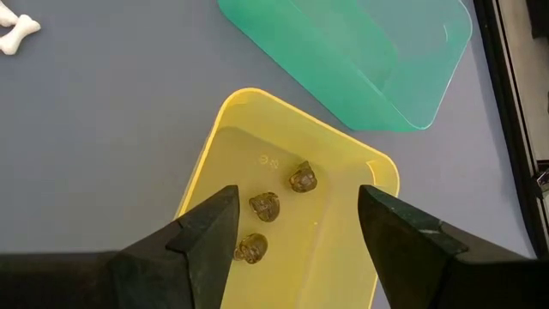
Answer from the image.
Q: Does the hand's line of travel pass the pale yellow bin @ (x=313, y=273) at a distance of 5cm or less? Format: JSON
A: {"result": false}
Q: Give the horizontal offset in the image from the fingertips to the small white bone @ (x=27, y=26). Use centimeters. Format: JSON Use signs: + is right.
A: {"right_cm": -15.1}
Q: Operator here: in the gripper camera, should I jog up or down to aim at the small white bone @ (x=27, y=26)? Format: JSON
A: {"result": "up"}
